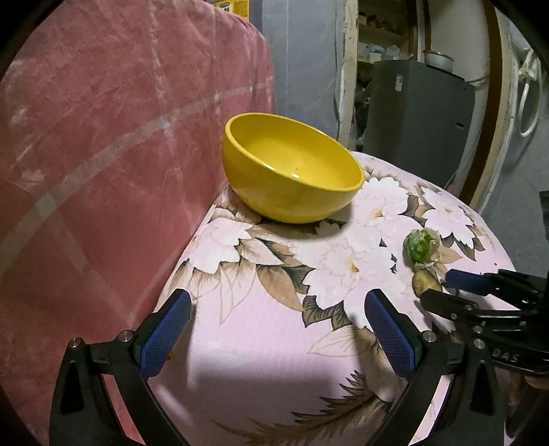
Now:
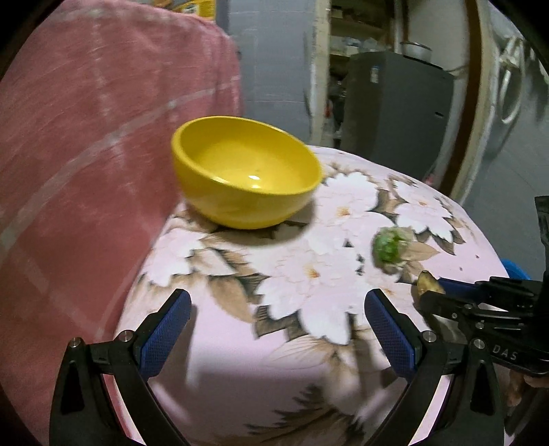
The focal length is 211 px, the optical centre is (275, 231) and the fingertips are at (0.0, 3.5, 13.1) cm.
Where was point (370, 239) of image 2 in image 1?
[403, 239]
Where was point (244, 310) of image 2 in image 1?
[293, 299]
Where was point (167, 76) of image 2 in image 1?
[214, 69]
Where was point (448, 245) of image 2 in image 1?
[470, 251]
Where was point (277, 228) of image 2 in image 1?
[319, 224]
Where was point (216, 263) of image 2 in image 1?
[263, 253]
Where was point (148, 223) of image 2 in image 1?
[191, 211]
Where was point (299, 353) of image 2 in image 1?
[344, 341]
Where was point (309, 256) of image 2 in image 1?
[349, 252]
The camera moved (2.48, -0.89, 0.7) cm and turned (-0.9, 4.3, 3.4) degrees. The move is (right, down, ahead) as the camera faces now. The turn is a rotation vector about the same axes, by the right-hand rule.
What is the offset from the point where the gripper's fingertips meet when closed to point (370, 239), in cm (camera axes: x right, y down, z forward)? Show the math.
Same point in image 1: (403, 239)
Lens distortion: too large to triangulate
Estimated depth ≈ 20.3 cm
Right of the camera ≈ 9.9 cm
Down from the camera ≈ 0.8 cm
Offset = (right, down, depth) − fingertips = (9.9, 0.8, 20.3) − (0.0, 3.5, 13.1) = (9.9, -2.7, 7.2) cm
Between the fingers? no
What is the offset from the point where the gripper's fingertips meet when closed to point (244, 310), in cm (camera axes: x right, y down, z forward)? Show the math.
Same point in image 1: (293, 299)
Lens distortion: too large to triangulate
Estimated depth ≈ 13.2 cm
Right of the camera ≈ -2.1 cm
Down from the camera ≈ 5.2 cm
Offset = (right, down, depth) − fingertips = (-2.1, 5.2, 13.2) − (0.0, 3.5, 13.1) = (-2.1, 1.7, 0.1) cm
Between the fingers? maybe
